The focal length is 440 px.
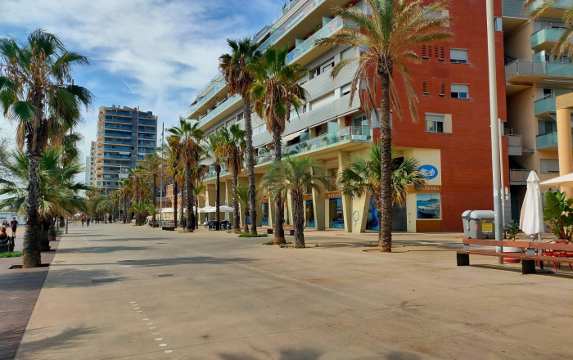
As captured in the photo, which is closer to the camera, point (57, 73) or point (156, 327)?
point (156, 327)

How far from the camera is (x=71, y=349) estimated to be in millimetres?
5090

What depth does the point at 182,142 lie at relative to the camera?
44000mm

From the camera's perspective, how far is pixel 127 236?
111ft

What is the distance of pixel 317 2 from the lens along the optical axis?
3622cm

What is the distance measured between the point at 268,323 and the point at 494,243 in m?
7.39

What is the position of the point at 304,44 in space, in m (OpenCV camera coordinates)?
(1.59, -11.69, 37.72)

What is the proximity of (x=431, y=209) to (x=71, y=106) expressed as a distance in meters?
26.3

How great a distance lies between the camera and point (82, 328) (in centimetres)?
605

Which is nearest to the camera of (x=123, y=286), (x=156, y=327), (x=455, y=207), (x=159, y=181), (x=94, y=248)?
(x=156, y=327)

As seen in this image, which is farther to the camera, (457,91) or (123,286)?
(457,91)

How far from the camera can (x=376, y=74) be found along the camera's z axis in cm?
1795

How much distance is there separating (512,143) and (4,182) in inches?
1389

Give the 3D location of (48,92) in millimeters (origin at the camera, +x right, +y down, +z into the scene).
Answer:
(-7607, -2789, 13984)

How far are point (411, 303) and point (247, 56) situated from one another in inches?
990

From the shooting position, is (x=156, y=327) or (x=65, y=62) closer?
(x=156, y=327)

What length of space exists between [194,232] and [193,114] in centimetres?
3828

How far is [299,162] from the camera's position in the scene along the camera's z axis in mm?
19953

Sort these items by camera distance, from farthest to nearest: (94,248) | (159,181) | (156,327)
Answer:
(159,181), (94,248), (156,327)

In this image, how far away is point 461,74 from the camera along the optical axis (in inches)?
1345

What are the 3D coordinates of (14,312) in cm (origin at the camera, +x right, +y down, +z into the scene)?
(-443, 217, 712)

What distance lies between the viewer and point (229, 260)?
1479 cm

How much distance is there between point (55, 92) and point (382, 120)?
11.4 m
